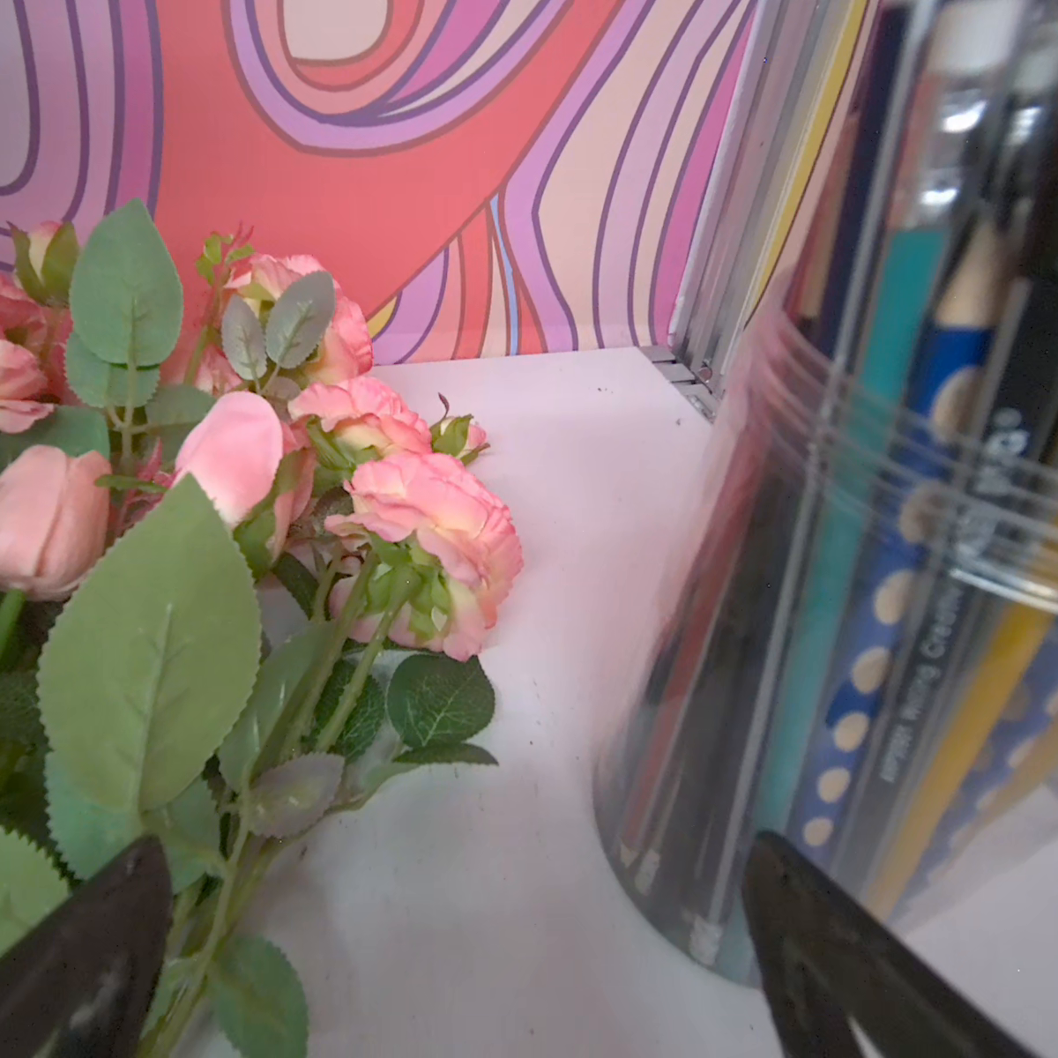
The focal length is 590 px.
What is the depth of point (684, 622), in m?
0.134
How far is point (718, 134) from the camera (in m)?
0.389
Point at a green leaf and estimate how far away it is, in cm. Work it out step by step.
Position in the image: (257, 994)
Edge pixels: (210, 996), (305, 996)
Size in the image = 305 - 210 = 95 px
Real size: about 2.2 cm
Distance from the camera = focal length * real size / size in the image = 590 * 2.2 / 95 = 13.7 cm
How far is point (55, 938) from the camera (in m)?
0.072
